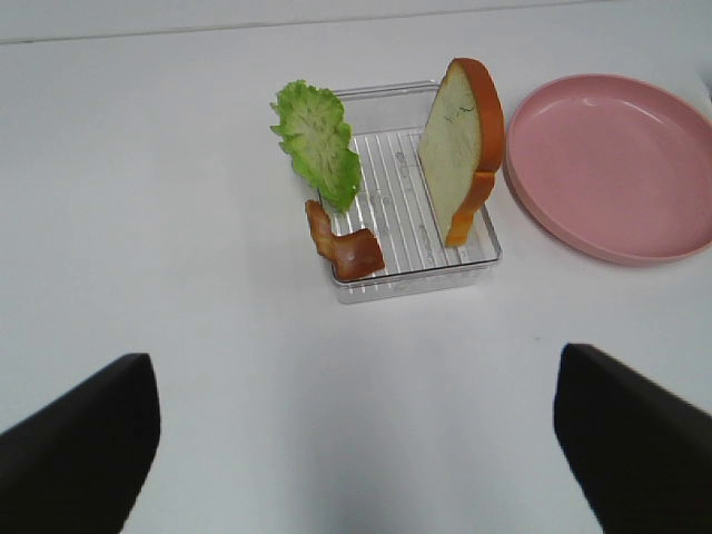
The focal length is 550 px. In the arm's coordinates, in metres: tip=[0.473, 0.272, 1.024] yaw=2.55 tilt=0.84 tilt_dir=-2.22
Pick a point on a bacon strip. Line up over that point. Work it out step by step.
Bacon strip: pixel (354, 253)
Spot straight below the gripper: (317, 481)
Offset right in the image ≈ 0.025 m
Offset up in the image ≈ 0.177 m
Image right, in the arm's axes = (cos(yaw), sin(yaw)) = (cos(2.55), sin(2.55)) = (-0.830, 0.558)
Image up, in the arm's axes = (-sin(yaw), cos(yaw)) = (-0.558, -0.830)
Move = offset right * image right + offset up * image up = 0.025 * (-0.830, 0.558) + 0.177 * (-0.558, -0.830) = (-0.120, -0.133) m
Goal = tip + move = (0.473, 0.272) + (-0.120, -0.133) = (0.353, 0.139) m
Distance to move = sqrt((-0.120)^2 + (-0.133)^2) = 0.179 m
Lined up before moving (within 0.02 m)? 0.179 >= 0.02, so no
